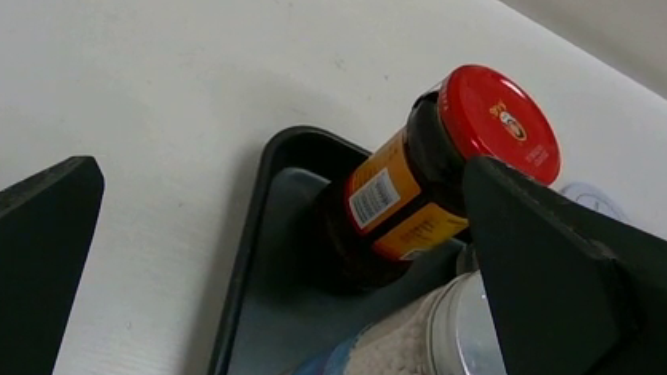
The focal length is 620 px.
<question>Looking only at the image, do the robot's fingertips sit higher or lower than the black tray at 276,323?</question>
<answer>higher</answer>
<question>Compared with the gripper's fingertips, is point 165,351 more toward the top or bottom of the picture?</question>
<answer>bottom</answer>
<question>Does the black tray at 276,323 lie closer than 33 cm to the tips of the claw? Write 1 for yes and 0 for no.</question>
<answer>1</answer>
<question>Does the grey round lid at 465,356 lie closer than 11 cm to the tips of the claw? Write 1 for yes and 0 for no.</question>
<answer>1</answer>
